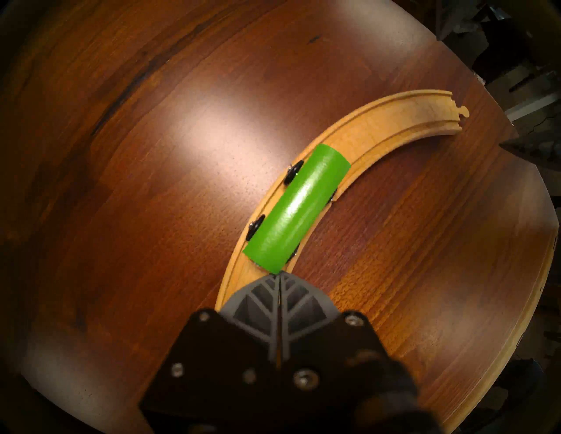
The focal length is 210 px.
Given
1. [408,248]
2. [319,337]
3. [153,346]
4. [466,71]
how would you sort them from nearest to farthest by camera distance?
[319,337] < [153,346] < [408,248] < [466,71]

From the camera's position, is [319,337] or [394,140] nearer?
[319,337]

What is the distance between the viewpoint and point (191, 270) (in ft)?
0.471

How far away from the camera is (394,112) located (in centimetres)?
15.3

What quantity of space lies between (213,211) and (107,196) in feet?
0.265

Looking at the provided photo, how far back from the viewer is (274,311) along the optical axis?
0.288 ft

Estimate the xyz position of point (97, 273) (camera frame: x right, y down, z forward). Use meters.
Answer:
(-0.134, 0.040, 0.137)

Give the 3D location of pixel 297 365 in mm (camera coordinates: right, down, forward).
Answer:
(5, 41, 55)

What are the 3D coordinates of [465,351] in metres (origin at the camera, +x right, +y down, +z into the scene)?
(0.178, 0.128, 0.161)

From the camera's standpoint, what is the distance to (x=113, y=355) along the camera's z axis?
0.134 m

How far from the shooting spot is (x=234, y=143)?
0.497 ft

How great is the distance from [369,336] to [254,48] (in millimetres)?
207

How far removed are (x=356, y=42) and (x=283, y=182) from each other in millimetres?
152

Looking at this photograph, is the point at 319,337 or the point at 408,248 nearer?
the point at 319,337

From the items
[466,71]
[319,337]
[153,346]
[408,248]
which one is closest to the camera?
[319,337]

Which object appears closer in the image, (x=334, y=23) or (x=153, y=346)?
(x=153, y=346)

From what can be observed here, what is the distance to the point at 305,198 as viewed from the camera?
4.60 inches

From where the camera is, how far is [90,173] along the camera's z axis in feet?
0.458

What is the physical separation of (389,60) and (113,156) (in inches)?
9.68

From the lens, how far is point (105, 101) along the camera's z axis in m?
0.143

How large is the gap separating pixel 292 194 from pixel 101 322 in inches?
6.66

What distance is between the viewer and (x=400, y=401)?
4.2 centimetres

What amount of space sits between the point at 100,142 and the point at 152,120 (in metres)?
0.046
